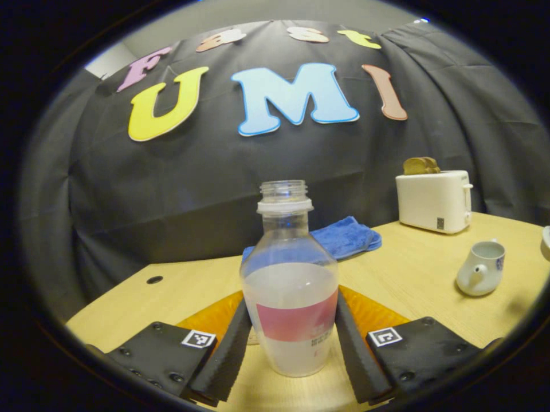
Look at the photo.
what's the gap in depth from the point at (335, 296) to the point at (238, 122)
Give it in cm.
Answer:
I'd say 39.7 cm.
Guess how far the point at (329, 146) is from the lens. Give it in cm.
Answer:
About 50.0 cm.
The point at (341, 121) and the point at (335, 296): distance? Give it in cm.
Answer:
Roughly 55.6 cm in a straight line.
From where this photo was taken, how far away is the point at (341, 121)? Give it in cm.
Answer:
It's 48.3 cm away.
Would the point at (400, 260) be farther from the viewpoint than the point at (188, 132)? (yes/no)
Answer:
no
